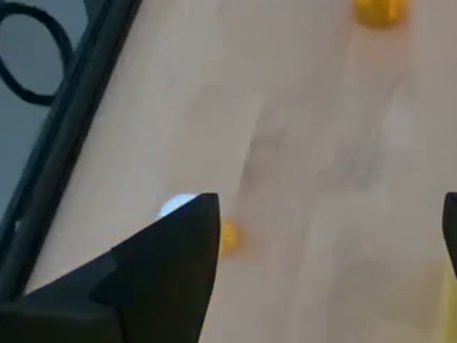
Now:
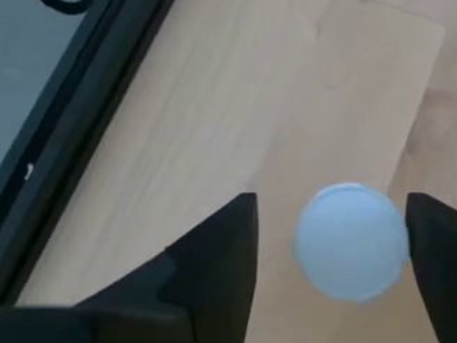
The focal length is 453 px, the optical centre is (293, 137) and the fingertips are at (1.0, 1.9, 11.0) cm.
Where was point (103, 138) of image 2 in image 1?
[64, 195]
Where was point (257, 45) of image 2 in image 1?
[150, 128]
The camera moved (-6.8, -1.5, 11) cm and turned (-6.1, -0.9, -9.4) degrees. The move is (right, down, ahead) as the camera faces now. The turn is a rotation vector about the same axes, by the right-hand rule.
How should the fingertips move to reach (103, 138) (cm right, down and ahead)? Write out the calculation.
Match in image 1: (64, 195)
Lens distortion: small, but the shift is too small to rely on once the turn is undone
Depth by eye ≈ 18.0 cm
Right of the camera = (x - centre x) · depth / focal length = (103 - 293) · 18.0 / 453 = -7.5 cm
Down from the camera = (y - centre y) · depth / focal length = (138 - 137) · 18.0 / 453 = 0.0 cm
Offset = (right, down, depth) - fingertips = (-7.5, 0.0, 18.0) - (1.0, 1.9, 11.0) = (-8.5, -1.9, 7.0) cm
Is that point where the fingertips would close? no
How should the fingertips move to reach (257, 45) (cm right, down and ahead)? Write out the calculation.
Match in image 1: (150, 128)
Lens distortion: small
Without the rotation = (150, 128) rotated by (6.1, 0.9, 9.4) degrees = (164, 57)
Shift in x = 164 - 257 = -93 px
Pixels from centre = 164 - 293 = -129 px
Depth = (focal length · move right - pixels from centre · move ahead) / shift = (453 · (-6.8) - (-129) · 11) / (-93) = (-3080.4 - (-1419)) / (-93) = -1661.4 / (-93) = 17.9 cm
Right of the camera = (x - centre x) · depth / focal length = (257 - 293) · 17.9 / 453 = -1.4 cm
Down from the camera = (y - centre y) · depth / focal length = (45 - 137) · 17.9 / 453 = -3.6 cm
Offset = (right, down, depth) - fingertips = (-1.4, -3.6, 17.9) - (1.0, 1.9, 11.0) = (-2.4, -5.5, 6.9) cm
Is that point where the fingertips would close? no
